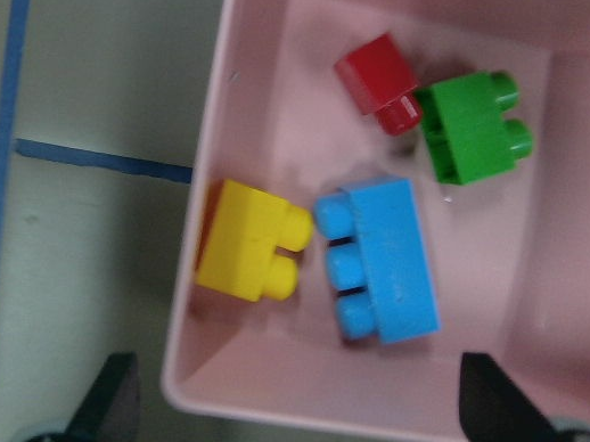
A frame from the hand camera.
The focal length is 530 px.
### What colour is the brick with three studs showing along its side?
Blue.

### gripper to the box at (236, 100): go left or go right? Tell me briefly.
left

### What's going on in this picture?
Several colourful toy building bricks are lying in a pale pink bin, with dark gripper tips visible at the bottom edge.

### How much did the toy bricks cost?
The photo can't tell.

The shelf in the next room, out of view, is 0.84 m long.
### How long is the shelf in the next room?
The shelf in the next room is 0.84 m long.

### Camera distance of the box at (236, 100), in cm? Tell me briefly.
Around 33.2 centimeters.

